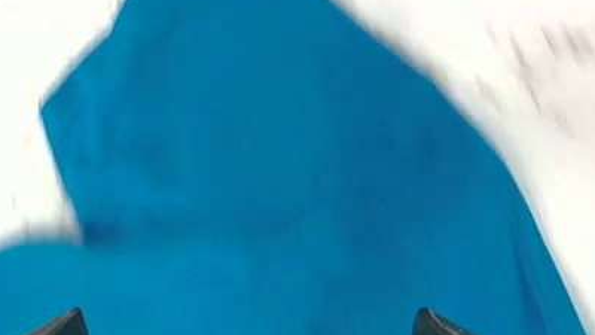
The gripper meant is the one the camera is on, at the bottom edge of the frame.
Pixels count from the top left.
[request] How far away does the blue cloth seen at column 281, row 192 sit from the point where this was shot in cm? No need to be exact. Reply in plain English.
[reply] The blue cloth seen at column 281, row 192 is at a depth of 28 cm.
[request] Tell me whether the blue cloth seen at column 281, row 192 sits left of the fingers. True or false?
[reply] false
